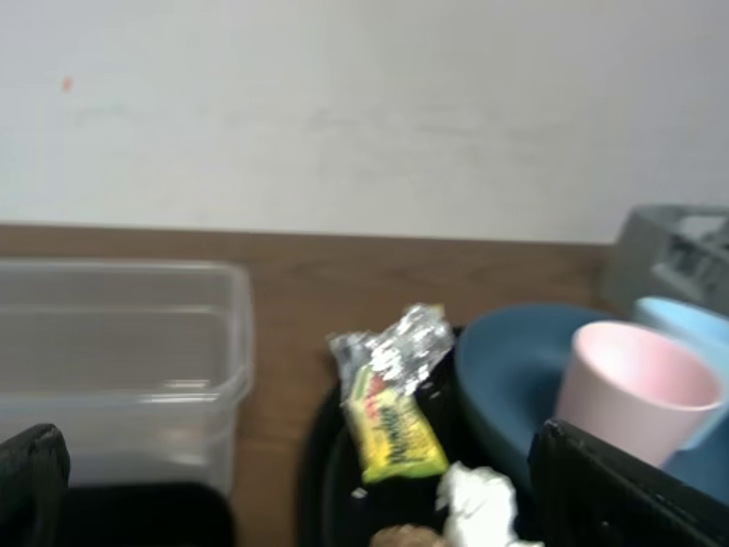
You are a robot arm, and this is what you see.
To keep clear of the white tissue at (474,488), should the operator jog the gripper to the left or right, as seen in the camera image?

left

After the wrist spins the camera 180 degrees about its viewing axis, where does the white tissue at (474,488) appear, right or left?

left

